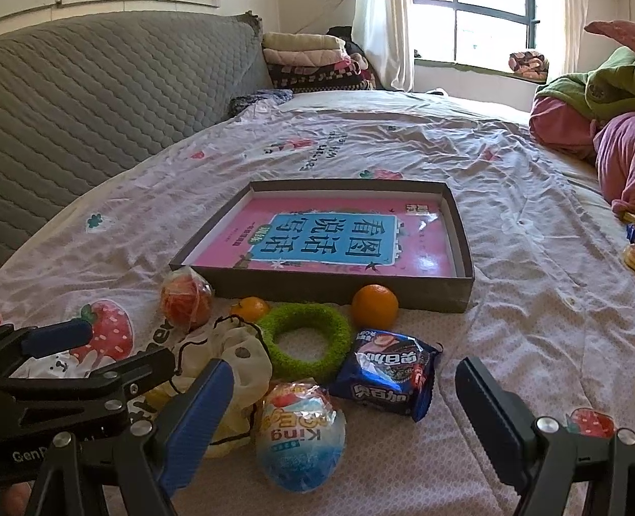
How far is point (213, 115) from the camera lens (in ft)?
4.01

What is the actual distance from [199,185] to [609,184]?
0.84m

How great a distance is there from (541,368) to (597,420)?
6.9 centimetres

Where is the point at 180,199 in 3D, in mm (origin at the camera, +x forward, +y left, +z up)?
(516, 245, 105)

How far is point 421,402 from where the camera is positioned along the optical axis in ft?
0.54

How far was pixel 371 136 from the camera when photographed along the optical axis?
0.72 meters

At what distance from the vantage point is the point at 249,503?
0.14m

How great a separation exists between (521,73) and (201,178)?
9.629 ft

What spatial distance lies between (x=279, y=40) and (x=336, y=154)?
157.0cm

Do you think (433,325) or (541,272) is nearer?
(433,325)

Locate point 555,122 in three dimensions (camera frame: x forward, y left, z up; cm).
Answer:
(66.8, -69.1, 42.3)

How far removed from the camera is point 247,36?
1457mm

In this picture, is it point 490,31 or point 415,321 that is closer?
point 415,321

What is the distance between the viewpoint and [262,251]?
367 millimetres

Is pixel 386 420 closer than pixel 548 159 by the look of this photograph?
Yes

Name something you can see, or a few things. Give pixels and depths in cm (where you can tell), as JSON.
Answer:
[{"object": "red wrapped snack", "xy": [186, 299], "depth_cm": 24.5}, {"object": "cream drawstring bag", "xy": [232, 363]}, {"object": "blue-white toy egg", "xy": [301, 440], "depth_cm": 14.3}, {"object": "shallow grey box", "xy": [329, 287], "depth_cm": 27.2}, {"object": "green ring", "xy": [306, 340]}, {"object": "blue cookie packet", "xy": [390, 373], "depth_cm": 18.5}]

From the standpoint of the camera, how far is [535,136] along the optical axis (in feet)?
2.45

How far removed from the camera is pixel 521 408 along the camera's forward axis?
0.07 metres
